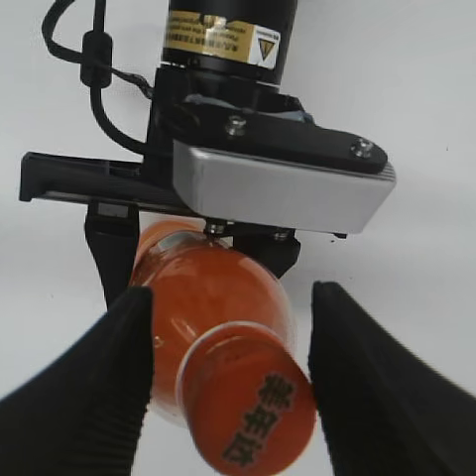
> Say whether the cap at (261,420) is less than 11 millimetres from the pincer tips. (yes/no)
no
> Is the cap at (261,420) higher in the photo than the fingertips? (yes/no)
no
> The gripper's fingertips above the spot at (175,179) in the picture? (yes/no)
no
